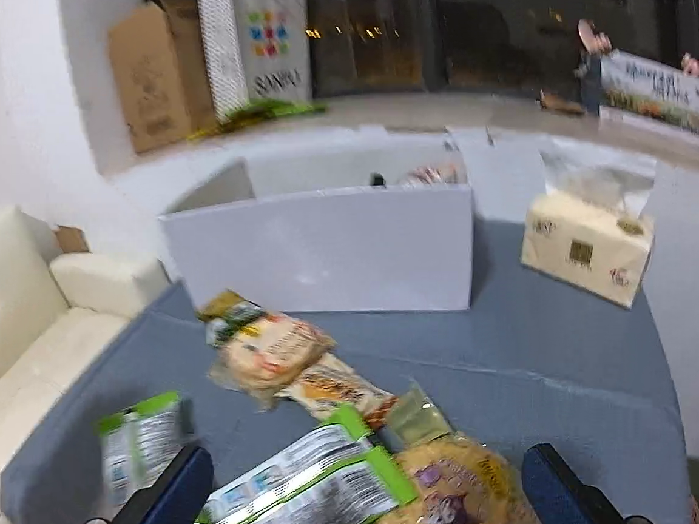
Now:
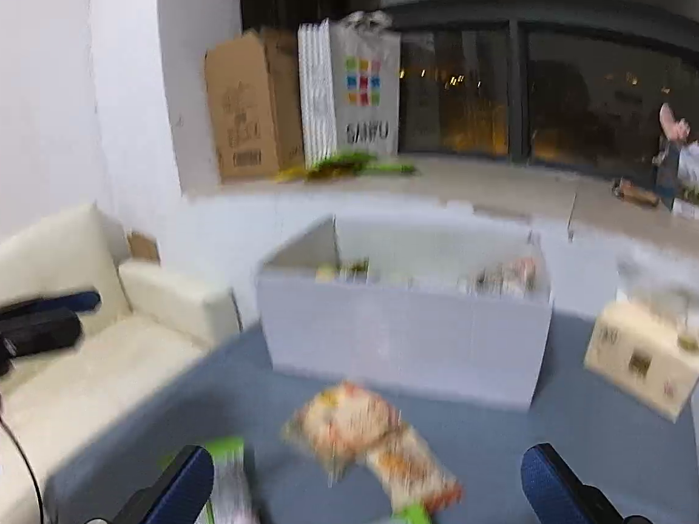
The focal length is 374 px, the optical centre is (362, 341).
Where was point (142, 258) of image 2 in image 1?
[71, 250]
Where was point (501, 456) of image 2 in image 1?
[444, 360]
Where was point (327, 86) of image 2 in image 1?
[232, 42]
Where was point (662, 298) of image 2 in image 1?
[594, 183]
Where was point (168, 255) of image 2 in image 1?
[95, 240]
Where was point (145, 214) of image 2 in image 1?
[67, 205]
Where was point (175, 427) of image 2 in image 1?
[107, 394]
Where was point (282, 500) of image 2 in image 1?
[216, 442]
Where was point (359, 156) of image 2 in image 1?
[270, 104]
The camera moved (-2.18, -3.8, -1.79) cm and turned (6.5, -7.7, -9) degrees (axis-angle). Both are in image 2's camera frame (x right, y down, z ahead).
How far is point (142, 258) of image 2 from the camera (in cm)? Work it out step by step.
Match in image 1: (71, 250)
Lens distortion: too large to triangulate
Depth ≈ 118.2 cm
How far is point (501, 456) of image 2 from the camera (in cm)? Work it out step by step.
Match in image 1: (444, 360)
Lens distortion: too large to triangulate
Depth ≈ 29.2 cm
